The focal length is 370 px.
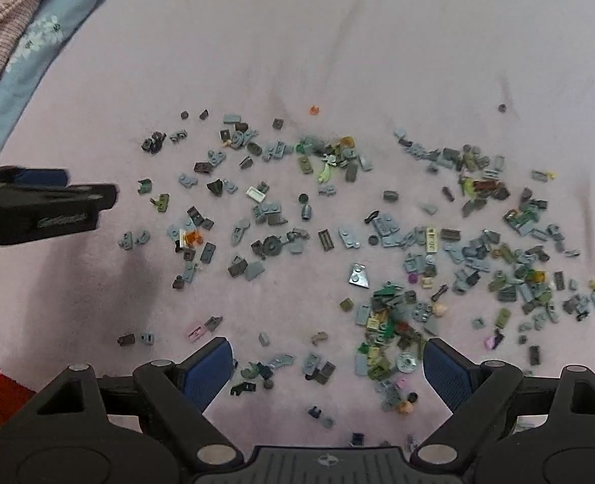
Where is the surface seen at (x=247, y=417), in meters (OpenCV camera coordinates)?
(-0.041, 0.135, 0.268)

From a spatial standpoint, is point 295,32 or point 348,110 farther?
point 295,32

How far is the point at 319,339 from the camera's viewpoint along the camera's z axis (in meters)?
0.28

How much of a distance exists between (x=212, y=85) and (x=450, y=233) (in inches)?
10.99

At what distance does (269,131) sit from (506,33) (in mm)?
322

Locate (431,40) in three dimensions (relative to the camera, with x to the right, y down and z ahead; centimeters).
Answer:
(14.5, -22.8, 35.9)

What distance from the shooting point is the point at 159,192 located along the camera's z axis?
33.4cm

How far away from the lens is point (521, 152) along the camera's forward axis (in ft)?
1.01

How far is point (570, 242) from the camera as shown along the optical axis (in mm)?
278

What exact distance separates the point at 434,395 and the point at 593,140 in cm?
32.1

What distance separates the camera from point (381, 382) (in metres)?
0.27

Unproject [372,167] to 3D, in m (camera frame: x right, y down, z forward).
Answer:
(0.064, -0.065, 0.316)

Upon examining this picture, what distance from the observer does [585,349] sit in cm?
25.0

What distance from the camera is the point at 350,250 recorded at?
0.974ft

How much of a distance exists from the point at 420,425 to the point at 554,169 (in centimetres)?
26.9

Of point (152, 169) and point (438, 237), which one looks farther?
point (152, 169)

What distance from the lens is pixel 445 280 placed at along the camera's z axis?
28.2 cm

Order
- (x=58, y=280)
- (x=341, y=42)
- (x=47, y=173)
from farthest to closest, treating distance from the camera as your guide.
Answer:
(x=341, y=42) > (x=58, y=280) > (x=47, y=173)

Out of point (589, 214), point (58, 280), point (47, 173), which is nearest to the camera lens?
point (47, 173)

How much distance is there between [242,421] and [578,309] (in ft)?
0.99

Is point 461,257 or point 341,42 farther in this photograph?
point 341,42

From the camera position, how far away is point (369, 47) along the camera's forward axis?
361 mm

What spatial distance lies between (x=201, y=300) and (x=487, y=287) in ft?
0.77
